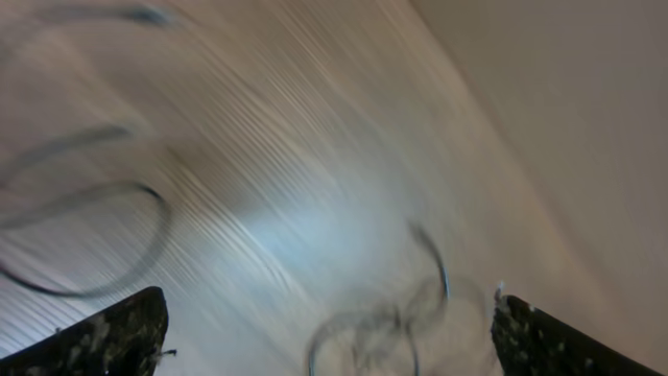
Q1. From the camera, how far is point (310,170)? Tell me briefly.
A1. Roughly 16.9 inches from the viewpoint.

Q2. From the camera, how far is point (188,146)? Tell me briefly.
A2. Roughly 15.2 inches from the viewpoint.

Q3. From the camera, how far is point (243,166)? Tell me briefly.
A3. Roughly 15.9 inches from the viewpoint.

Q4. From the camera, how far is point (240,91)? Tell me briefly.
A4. Roughly 15.9 inches from the viewpoint.

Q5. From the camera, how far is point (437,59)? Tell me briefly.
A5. Roughly 19.5 inches from the viewpoint.

